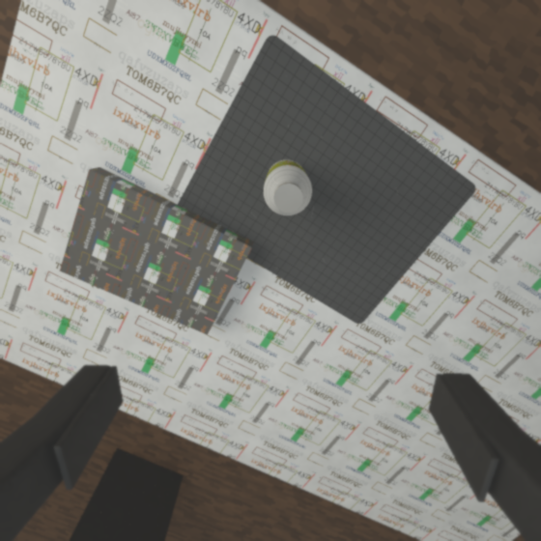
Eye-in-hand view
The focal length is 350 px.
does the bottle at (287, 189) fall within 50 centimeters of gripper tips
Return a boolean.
true
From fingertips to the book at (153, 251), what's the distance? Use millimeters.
445 millimeters
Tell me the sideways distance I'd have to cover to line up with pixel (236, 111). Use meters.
0.057 meters left
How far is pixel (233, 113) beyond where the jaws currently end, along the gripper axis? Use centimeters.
42.5 centimeters
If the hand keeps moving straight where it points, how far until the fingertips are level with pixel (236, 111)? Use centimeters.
42.5 centimeters
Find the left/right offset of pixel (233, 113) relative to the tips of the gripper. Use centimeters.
6.1 centimeters left
